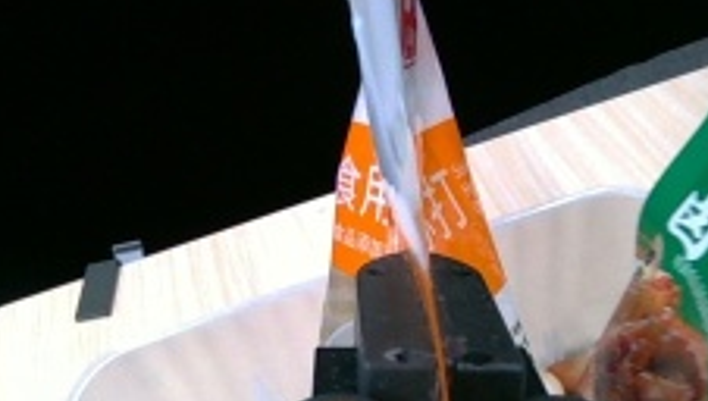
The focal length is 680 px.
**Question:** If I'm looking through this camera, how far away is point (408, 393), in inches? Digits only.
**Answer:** 3.0

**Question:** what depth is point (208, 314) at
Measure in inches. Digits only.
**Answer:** 10.1

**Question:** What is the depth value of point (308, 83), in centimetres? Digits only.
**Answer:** 87.7

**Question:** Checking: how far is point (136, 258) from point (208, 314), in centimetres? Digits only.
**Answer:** 21.2

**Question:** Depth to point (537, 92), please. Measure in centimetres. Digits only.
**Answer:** 101.9

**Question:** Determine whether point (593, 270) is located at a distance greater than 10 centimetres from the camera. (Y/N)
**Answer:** Y.

